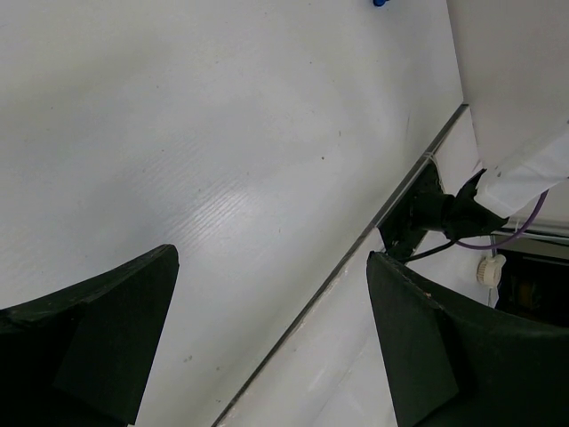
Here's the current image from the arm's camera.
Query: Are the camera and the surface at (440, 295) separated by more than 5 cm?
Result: Yep
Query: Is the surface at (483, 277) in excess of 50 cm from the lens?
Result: Yep
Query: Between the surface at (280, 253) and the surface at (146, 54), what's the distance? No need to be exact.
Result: 24 cm
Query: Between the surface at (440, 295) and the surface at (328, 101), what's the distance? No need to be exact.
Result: 38 cm
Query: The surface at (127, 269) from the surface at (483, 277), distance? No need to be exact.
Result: 93 cm
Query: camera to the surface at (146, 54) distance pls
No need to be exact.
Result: 29 cm
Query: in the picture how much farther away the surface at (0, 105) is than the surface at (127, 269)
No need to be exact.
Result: 12 cm
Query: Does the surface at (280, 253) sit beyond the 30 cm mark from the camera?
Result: Yep
